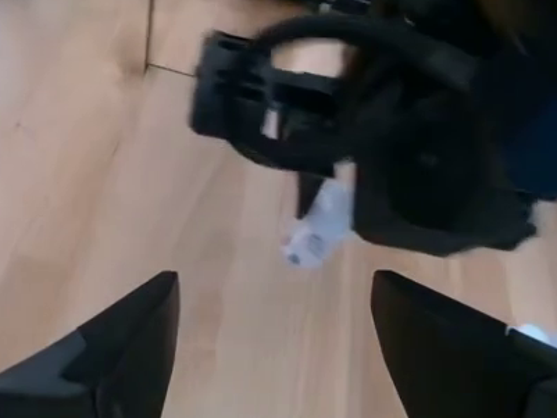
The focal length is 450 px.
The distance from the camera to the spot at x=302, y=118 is 21 cm.
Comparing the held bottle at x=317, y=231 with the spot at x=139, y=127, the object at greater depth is the spot at x=139, y=127.
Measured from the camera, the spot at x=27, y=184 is 35 cm away.
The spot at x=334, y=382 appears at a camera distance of 30 cm.
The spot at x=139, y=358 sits 7 cm from the camera.
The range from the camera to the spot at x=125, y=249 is 30 cm.
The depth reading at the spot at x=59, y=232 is 34 cm.
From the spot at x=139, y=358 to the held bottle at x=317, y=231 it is 22 cm.
